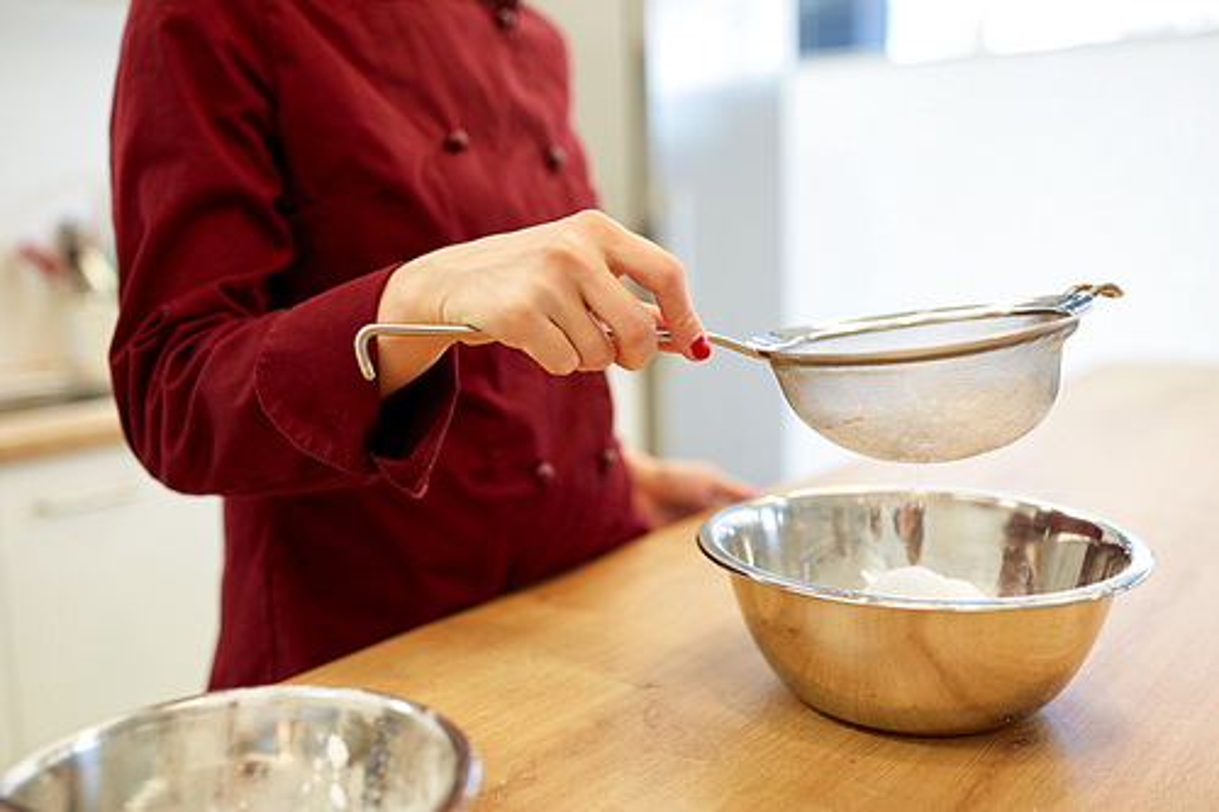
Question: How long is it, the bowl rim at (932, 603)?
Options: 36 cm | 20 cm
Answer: 20 cm

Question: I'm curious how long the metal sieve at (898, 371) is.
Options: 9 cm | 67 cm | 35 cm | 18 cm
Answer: 35 cm

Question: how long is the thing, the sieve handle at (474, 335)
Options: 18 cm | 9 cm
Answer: 18 cm

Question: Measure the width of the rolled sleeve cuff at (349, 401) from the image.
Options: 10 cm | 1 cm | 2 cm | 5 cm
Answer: 10 cm

